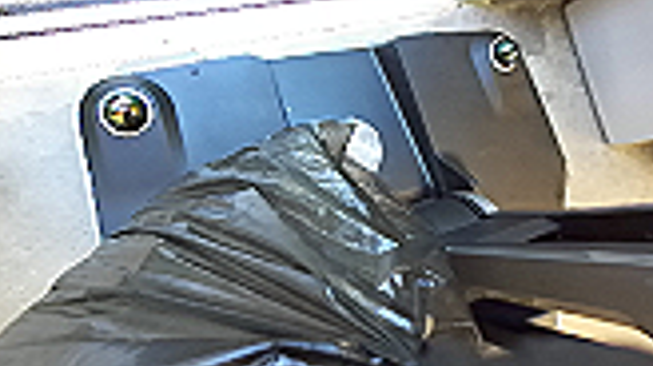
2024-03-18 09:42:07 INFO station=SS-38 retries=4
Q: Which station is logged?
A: SS-38
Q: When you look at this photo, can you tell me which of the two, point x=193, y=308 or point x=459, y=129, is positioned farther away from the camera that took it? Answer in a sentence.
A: Looking at point x=193, y=308 and point x=459, y=129, the one further back is point x=459, y=129.
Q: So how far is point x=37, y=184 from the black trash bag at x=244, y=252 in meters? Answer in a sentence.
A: The Euclidean distance from point x=37, y=184 to the black trash bag at x=244, y=252 measures 0.639 meters.
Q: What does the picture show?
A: A crinkled black plastic bag lies in front of a dark panel-like object with two round, light-rimmed spots, with dark gripper-like parts at the right.
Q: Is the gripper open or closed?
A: Can't tell from this view
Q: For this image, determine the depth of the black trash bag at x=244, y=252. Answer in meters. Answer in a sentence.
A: The z-distance from the camera to the black trash bag at x=244, y=252 is 0.144 meters.
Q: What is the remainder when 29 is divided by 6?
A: 5
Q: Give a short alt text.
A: Black plastic bag by a dark panel
